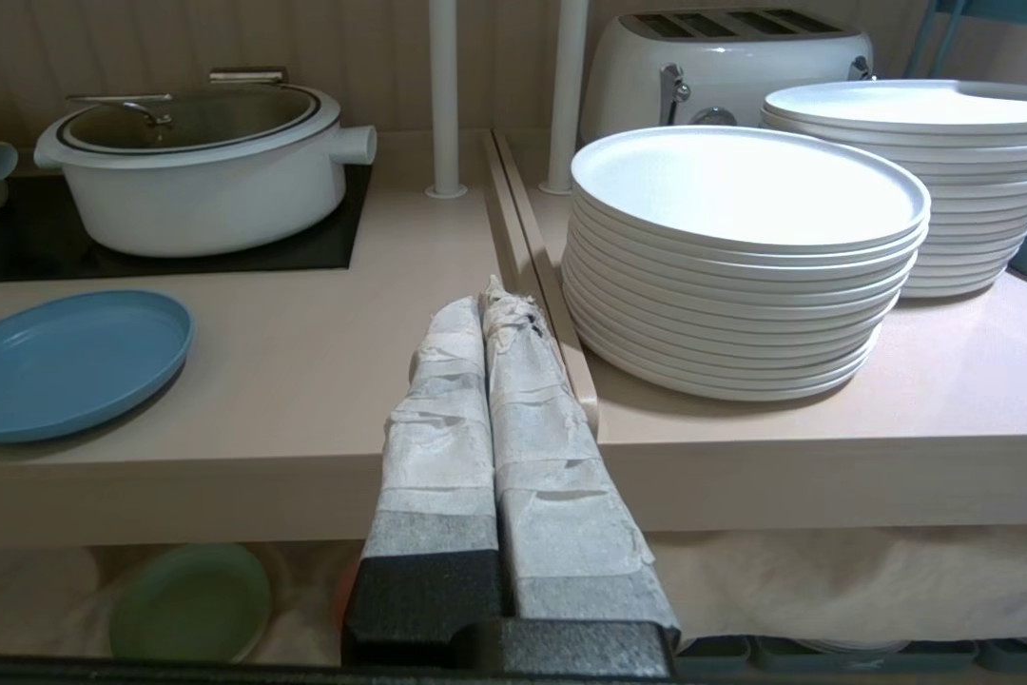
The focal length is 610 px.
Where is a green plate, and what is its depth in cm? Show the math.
Position in the image: (194, 607)
Opposite edges: (119, 599), (270, 604)
Apparent size = √((270 - 119)² + (604 - 599)²) = 151 px
Real size ≈ 19.0 cm
Distance from the camera = focal length × real size / apparent size = 610 × 19.0 / 151 = 76.8 cm
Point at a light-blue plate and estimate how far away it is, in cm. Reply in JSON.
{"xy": [50, 372], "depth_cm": 48.2}
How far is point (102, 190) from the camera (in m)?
0.597
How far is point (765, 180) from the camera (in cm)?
45.9
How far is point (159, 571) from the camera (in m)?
0.785
